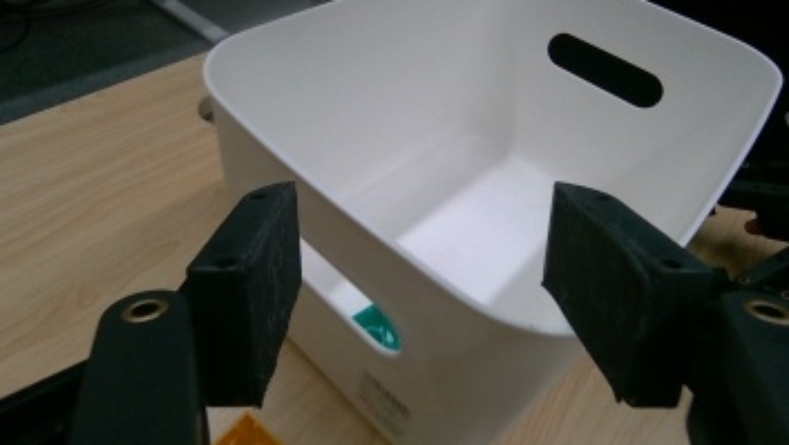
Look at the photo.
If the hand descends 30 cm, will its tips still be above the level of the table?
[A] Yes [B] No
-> B
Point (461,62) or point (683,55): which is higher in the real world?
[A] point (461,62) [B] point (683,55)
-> B
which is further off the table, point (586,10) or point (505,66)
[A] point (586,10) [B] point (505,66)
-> A
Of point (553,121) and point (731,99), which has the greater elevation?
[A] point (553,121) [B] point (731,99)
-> B
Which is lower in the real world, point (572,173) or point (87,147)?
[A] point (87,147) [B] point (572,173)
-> A
